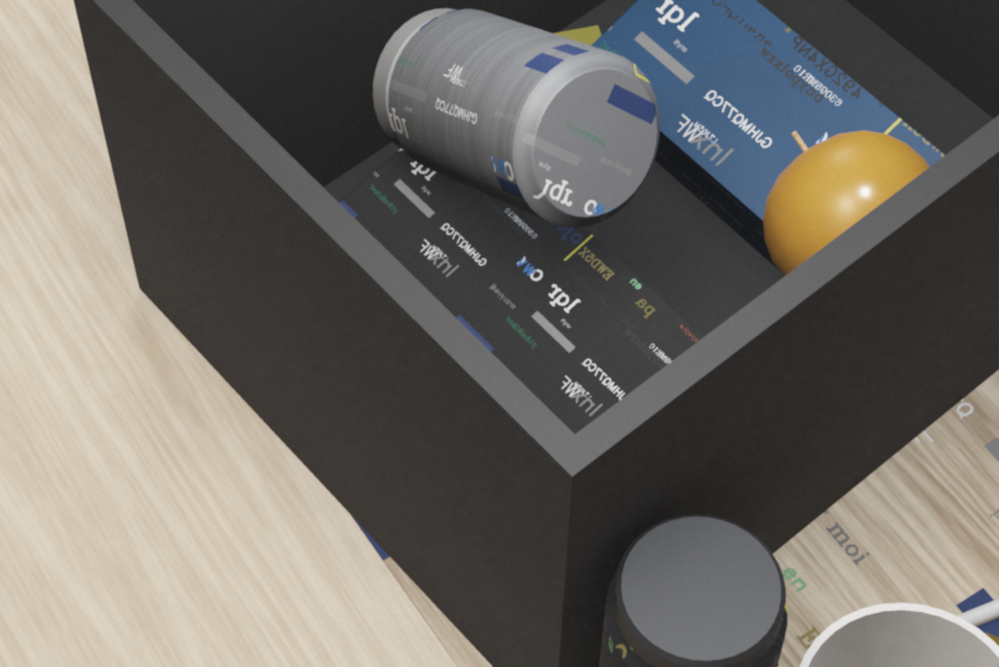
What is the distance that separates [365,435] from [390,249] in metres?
0.105

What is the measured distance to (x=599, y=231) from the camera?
1075mm

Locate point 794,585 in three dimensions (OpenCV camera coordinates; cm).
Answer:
(13.1, 11.1, 97.4)

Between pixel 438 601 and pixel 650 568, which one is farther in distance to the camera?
pixel 438 601

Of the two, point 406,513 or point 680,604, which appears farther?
point 406,513

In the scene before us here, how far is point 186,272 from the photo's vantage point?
0.979 metres

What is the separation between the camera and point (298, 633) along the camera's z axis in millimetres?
961

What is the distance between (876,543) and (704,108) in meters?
0.215

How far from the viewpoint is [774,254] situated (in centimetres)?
93.6

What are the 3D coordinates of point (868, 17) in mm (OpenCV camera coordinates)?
(193, -165, 1151)

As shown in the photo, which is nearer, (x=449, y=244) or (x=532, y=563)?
(x=532, y=563)

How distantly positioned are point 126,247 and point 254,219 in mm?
226

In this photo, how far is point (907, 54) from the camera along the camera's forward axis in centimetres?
113.8

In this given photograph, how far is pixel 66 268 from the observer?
106.6 cm

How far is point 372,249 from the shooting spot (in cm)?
80.2

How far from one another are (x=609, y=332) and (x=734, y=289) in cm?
13.5

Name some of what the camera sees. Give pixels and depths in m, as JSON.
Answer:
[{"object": "jar", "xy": [519, 113], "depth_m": 0.861}]

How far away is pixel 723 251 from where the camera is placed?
1.069 metres
